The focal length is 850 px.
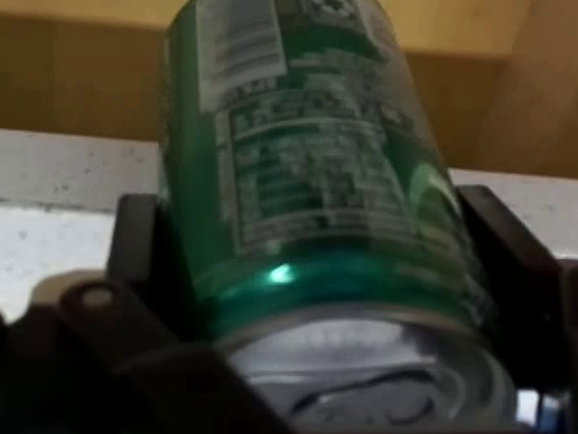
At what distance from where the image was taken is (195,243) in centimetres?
13.8

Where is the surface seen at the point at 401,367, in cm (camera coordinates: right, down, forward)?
(1.6, 2.2, 13.1)

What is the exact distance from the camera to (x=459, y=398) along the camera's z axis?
134mm

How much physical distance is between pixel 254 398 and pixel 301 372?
0.033 meters

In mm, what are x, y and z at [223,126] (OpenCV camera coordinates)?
(-12, -16, 151)

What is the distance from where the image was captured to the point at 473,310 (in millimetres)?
135

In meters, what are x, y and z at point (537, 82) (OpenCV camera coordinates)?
(0.098, -0.055, 0.360)

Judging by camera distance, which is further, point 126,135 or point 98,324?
point 126,135

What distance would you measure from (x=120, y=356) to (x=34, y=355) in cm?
1.7

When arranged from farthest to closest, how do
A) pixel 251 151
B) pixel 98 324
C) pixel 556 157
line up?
pixel 556 157 → pixel 251 151 → pixel 98 324

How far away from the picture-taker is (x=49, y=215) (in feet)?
0.750

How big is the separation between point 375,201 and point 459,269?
16 millimetres

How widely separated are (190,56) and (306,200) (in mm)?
53

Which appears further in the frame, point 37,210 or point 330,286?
point 37,210

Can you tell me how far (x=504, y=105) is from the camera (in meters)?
0.388

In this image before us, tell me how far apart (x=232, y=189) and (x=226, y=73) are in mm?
30

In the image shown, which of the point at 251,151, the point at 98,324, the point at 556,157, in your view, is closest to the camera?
the point at 98,324

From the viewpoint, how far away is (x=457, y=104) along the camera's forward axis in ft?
1.302

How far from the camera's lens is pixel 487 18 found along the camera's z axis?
1.213 ft

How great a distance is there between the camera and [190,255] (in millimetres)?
138

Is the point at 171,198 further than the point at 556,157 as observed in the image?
No

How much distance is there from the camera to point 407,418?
0.446ft

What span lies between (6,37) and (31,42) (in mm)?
11
